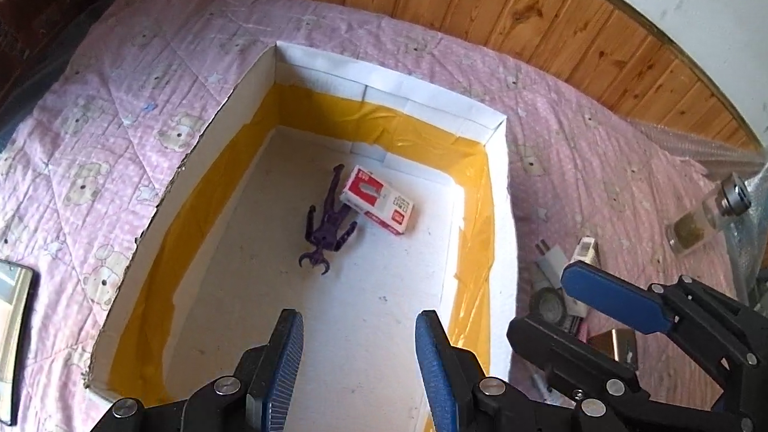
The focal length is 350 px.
the small red-and-white carton at pixel 376,207 len: 7 cm
estimated depth of the small red-and-white carton at pixel 376,207: 32 cm
the small red-and-white carton at pixel 376,207 → the box at pixel 499,170 length: 12 cm
